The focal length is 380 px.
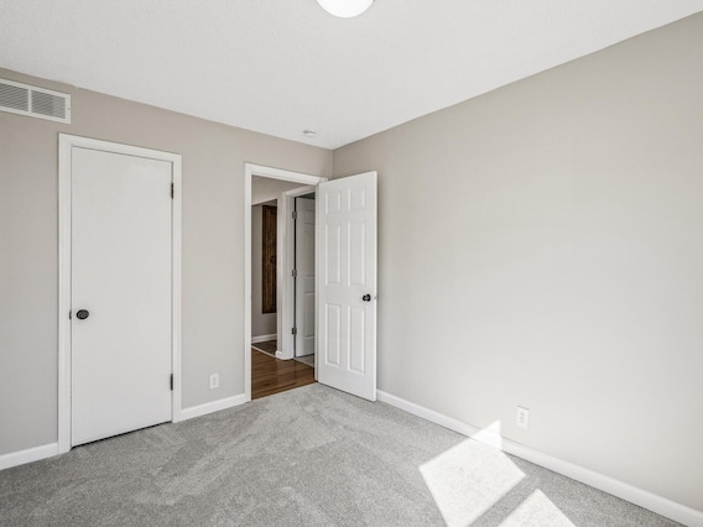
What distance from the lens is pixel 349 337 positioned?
3588 millimetres

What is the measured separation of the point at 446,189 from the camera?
9.57 ft

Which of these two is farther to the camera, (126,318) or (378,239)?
(378,239)

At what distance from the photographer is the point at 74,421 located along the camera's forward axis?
2619 millimetres

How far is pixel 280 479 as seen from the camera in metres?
2.23

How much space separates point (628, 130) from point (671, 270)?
0.77 metres

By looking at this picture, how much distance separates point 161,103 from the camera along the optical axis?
112 inches

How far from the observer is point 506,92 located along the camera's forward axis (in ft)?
8.27

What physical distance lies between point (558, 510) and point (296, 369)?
307 centimetres

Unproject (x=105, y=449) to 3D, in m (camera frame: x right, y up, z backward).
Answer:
(-1.64, -1.25, -2.60)

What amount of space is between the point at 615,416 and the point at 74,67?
12.3ft

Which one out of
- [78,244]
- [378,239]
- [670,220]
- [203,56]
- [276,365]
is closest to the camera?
[670,220]

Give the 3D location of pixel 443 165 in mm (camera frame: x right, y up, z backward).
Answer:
(721, 765, -2933)

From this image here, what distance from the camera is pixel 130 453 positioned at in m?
2.54

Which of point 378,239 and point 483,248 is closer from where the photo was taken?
point 483,248

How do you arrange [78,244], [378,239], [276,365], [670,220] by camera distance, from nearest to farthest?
[670,220]
[78,244]
[378,239]
[276,365]

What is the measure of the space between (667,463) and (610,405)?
1.09 feet

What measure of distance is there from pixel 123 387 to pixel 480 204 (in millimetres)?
2897

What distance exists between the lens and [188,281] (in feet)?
10.2

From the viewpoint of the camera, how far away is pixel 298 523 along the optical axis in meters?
1.85

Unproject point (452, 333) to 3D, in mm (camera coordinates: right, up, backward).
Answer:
(774, -535, -2874)

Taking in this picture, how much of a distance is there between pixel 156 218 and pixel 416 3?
2303 mm
